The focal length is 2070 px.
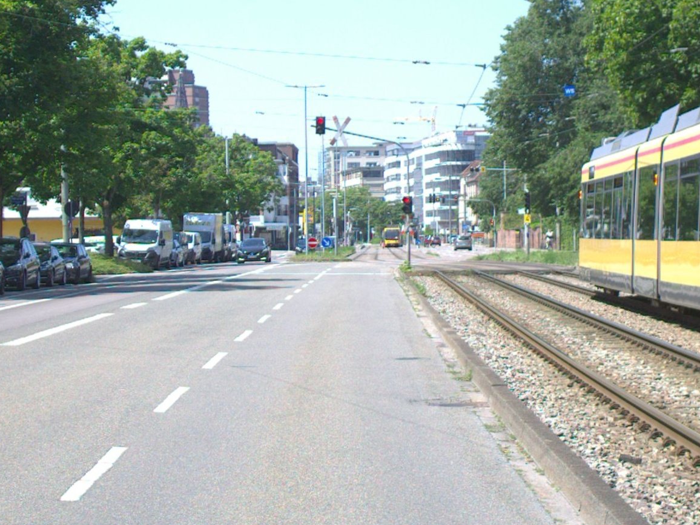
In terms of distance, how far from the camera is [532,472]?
547 inches

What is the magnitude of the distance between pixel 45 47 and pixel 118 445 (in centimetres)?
5284

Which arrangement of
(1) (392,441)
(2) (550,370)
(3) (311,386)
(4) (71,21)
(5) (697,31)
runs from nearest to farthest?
(1) (392,441) < (3) (311,386) < (2) (550,370) < (4) (71,21) < (5) (697,31)

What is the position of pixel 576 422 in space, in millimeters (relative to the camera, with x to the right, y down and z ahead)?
(1774, 1252, 16358)

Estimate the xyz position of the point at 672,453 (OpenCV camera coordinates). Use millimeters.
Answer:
(2278, 1339, 14725)

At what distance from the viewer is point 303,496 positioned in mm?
12187

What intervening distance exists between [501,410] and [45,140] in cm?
5703

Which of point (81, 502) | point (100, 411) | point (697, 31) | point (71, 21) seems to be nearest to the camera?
point (81, 502)

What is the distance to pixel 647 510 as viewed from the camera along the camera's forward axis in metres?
11.1

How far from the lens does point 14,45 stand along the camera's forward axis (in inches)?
2228

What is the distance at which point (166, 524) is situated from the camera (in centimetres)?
1112

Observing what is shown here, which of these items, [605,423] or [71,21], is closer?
[605,423]

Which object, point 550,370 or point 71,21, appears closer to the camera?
point 550,370

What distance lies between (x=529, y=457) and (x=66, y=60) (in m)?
54.2

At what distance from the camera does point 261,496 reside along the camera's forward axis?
482 inches

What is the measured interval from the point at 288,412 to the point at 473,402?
242cm

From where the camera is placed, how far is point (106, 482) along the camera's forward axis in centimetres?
1286

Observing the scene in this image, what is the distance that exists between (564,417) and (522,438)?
541mm

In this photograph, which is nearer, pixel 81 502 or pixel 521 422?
pixel 81 502

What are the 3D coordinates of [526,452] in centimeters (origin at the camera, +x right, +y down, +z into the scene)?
(131, 139, 1538)

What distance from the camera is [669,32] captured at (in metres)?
76.7

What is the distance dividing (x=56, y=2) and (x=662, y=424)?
5223cm

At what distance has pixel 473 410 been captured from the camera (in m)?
19.0
